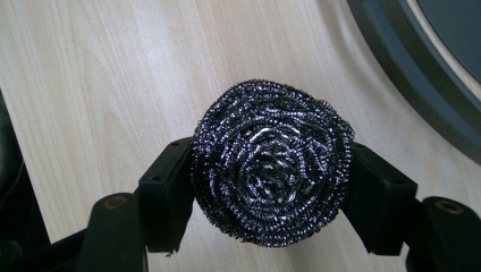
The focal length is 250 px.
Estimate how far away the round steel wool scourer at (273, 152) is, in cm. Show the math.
Physical span ≈ 4.6 cm
Edge pixels: (251, 242), (290, 87)
Span in pixels = √((290 - 251)² + (242 - 87)²) = 160 px
Depth = focal length · physical span / span in pixels = 250 · 4.6 / 160 = 7.2 cm
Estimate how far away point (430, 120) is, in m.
0.141
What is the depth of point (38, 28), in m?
0.165
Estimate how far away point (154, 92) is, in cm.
16.0
